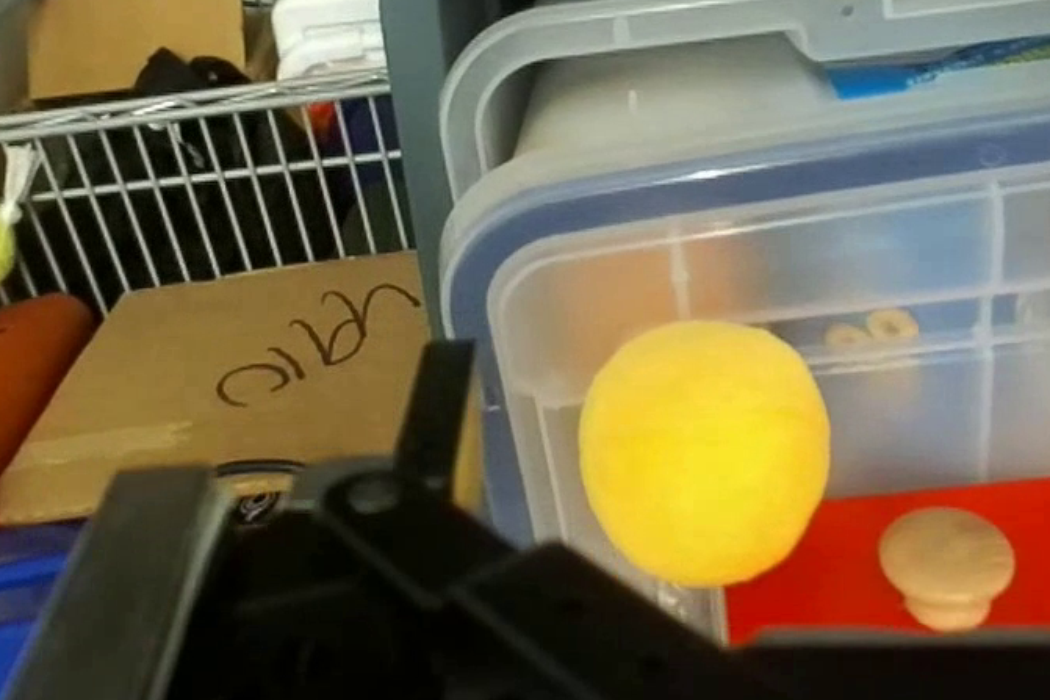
The distance of the plushy at pixel (703, 453) from the round wooden knob at pixel (949, 556) is about 0.076m.
From where the picture was taken, the round wooden knob is about 0.299m away.
Side to side, the width of the round wooden knob is about 0.035m.
